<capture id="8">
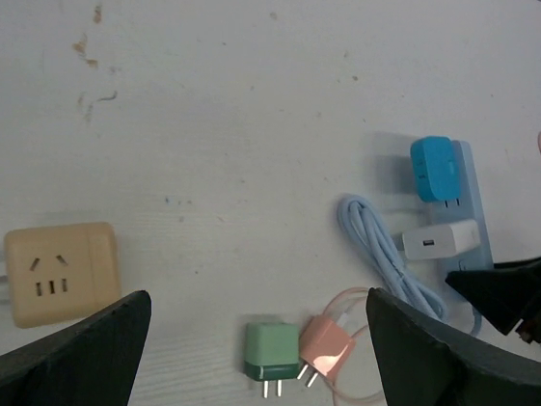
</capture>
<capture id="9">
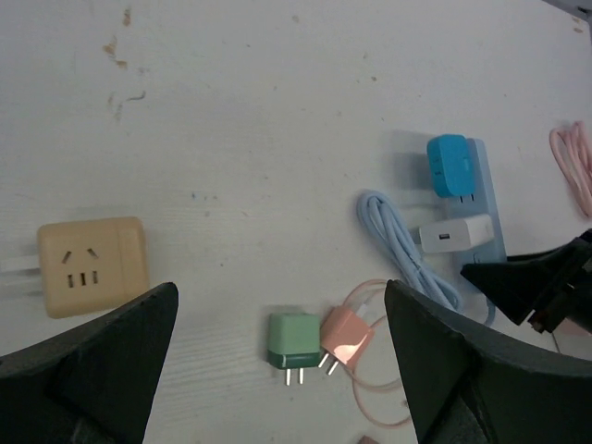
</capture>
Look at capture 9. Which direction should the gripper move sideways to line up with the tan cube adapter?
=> Left
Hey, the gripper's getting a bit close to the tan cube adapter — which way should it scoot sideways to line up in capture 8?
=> Left
